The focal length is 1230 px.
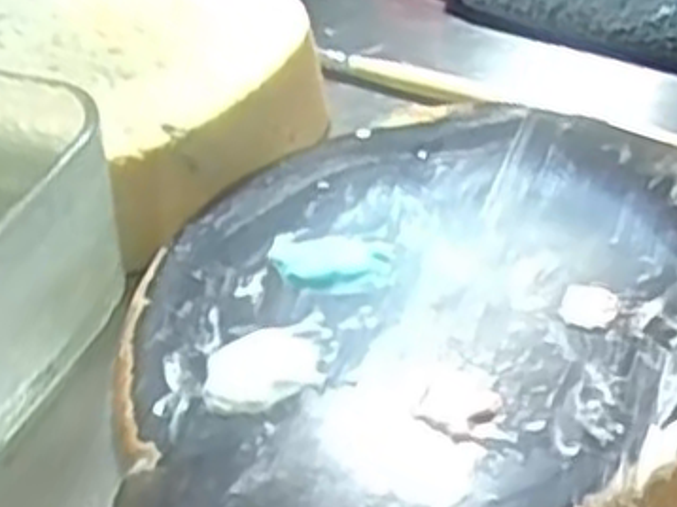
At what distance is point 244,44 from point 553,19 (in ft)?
0.294

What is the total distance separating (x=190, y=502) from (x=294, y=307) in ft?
0.166

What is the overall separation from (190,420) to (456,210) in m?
0.076

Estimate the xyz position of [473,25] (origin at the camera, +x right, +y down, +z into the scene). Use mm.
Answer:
(38, -64, 347)

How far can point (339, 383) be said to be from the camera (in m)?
0.228

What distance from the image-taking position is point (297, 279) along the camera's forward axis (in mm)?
252

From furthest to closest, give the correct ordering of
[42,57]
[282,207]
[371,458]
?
[42,57] → [282,207] → [371,458]

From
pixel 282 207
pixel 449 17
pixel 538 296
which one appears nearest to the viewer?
pixel 538 296

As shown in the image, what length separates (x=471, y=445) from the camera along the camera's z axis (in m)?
0.211

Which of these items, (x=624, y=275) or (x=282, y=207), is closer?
(x=624, y=275)

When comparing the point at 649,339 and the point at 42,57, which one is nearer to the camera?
the point at 649,339

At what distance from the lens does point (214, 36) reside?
29.7cm

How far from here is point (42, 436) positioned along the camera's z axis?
0.812ft

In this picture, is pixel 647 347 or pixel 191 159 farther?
pixel 191 159

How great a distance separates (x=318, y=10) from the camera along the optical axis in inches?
14.84

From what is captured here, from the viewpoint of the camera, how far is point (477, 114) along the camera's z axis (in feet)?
0.961

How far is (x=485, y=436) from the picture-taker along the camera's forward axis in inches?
8.37

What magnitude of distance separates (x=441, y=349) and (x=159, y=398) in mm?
54

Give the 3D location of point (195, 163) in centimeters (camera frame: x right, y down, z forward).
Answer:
(-3.2, -2.0, 27.5)

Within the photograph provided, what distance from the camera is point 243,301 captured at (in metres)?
0.250

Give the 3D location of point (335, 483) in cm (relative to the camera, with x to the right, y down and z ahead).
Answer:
(0.0, 3.9, 21.0)

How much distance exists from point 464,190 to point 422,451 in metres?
0.077

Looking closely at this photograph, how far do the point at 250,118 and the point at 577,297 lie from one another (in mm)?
90
